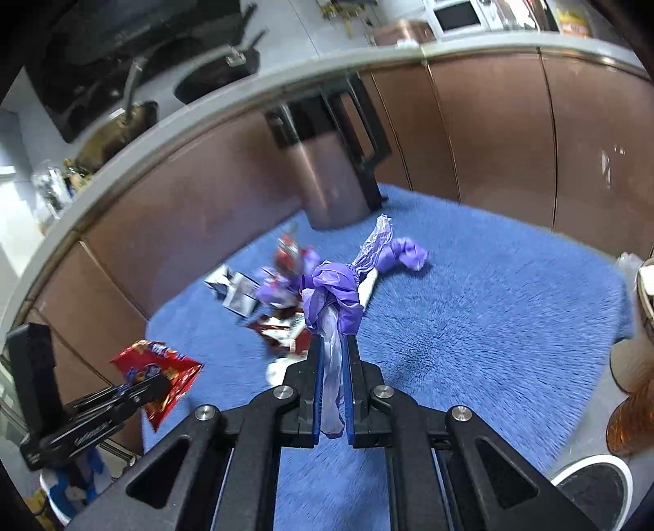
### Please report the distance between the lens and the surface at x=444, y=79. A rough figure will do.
About 623 millimetres.

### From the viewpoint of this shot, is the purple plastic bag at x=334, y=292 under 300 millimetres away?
Yes.

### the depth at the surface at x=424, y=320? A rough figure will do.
About 228 millimetres.

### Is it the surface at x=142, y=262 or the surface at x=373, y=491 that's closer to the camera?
The surface at x=373, y=491.

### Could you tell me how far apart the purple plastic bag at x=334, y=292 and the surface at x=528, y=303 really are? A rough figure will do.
About 193 millimetres.

